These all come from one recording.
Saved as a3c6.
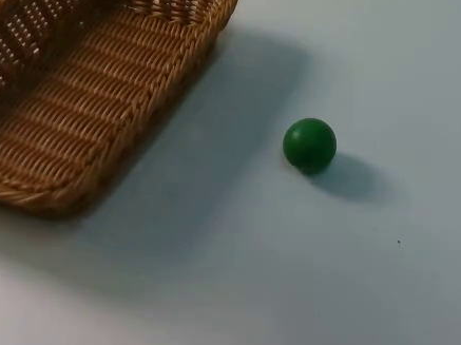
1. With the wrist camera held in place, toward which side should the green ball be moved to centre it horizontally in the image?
Left
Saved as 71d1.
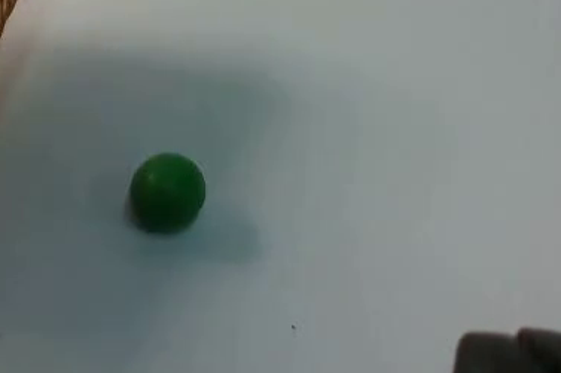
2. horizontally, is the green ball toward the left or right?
Left
